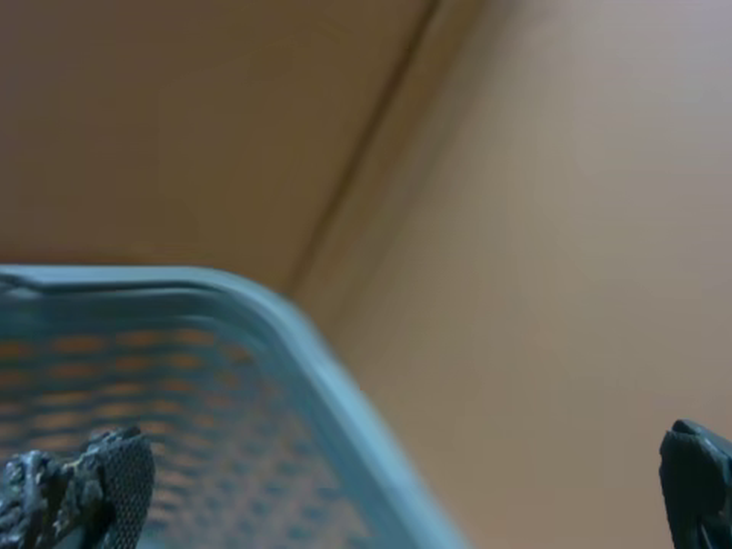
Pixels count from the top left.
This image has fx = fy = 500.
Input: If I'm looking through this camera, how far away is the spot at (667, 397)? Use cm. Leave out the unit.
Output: 44.2
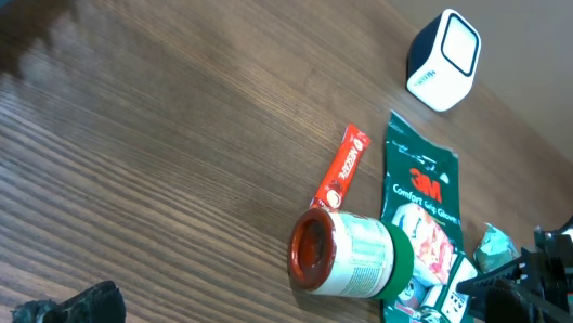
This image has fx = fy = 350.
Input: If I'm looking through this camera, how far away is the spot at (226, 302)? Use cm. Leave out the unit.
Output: 25.4
